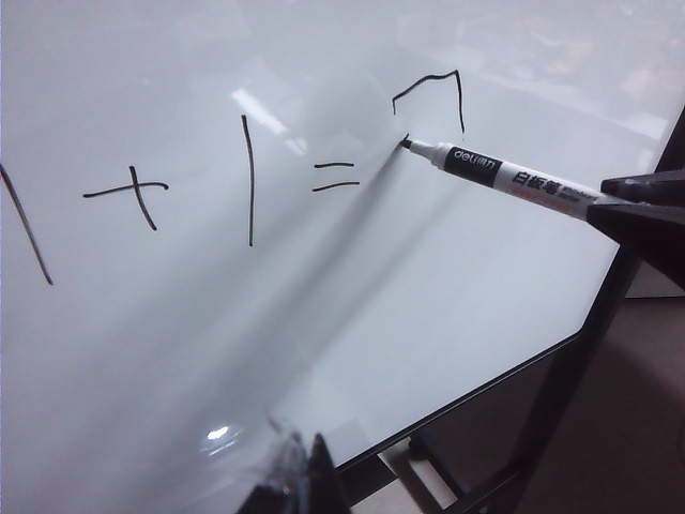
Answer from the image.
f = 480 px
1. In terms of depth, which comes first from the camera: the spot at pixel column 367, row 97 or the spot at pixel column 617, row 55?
The closer one is the spot at pixel column 367, row 97.
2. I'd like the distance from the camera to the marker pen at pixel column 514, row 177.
It's about 238 millimeters away.
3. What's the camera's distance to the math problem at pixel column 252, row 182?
Somewhere near 236 millimeters.
